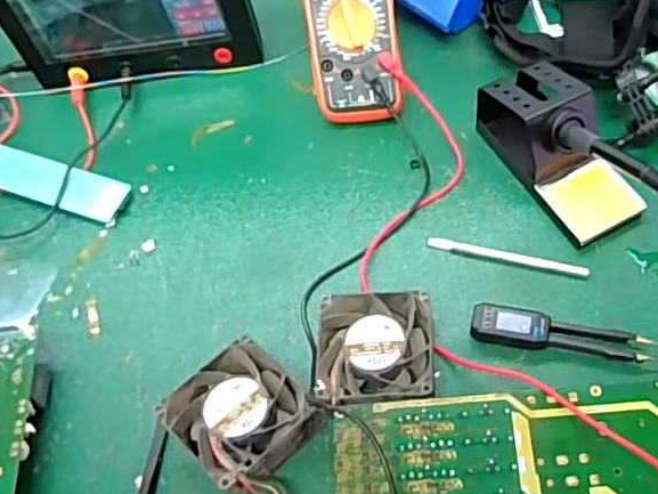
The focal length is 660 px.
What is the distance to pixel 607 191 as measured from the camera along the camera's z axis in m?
0.540

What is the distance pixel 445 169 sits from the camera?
599 mm

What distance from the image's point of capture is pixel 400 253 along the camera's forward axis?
55.1 cm

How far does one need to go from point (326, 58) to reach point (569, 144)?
23.3 centimetres

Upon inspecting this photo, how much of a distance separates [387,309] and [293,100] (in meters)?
0.270

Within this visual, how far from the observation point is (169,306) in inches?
22.00

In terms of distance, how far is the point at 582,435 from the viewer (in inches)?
15.88

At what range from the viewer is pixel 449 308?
0.517 meters

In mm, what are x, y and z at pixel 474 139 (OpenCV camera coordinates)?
(136, -98, 607)

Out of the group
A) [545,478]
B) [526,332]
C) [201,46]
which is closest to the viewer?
[545,478]

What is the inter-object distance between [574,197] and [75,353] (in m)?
0.411

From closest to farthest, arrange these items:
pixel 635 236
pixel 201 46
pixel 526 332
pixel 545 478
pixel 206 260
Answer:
1. pixel 545 478
2. pixel 526 332
3. pixel 635 236
4. pixel 206 260
5. pixel 201 46

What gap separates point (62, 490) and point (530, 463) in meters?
0.319

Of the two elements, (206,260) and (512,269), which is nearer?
(512,269)

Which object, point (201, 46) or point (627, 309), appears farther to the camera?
point (201, 46)

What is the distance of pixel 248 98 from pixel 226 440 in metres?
0.356

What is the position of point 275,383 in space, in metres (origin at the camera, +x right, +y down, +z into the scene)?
(-0.035, 0.096, 0.475)

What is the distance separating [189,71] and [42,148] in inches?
5.96

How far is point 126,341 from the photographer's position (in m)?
0.548

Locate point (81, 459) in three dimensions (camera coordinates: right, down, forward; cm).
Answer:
(-16.7, 15.0, 49.9)

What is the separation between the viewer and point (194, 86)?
70.6cm

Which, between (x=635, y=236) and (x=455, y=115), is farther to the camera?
(x=455, y=115)

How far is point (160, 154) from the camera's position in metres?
0.656
